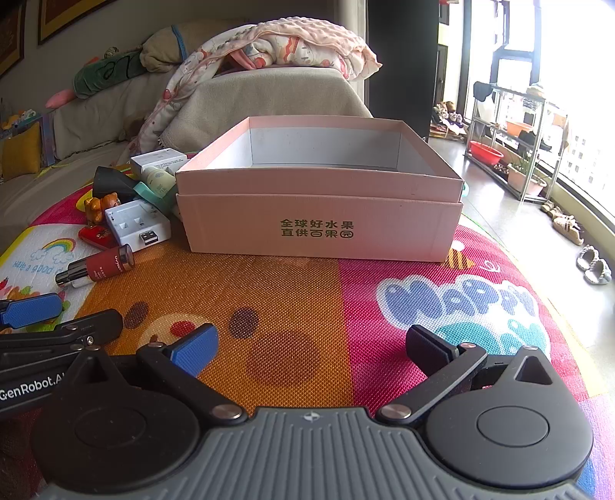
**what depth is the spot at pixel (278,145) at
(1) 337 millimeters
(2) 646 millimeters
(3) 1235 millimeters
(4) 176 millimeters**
1

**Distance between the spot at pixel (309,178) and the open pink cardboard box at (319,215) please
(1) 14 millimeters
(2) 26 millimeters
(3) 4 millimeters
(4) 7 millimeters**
2

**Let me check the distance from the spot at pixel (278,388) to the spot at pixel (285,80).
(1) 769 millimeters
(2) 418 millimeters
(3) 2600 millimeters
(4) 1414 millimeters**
2

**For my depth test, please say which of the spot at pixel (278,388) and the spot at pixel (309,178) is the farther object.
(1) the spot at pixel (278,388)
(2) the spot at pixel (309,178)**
2

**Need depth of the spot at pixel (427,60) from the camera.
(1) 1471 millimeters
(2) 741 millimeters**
2

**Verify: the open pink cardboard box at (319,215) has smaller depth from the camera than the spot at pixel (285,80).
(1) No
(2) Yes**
2

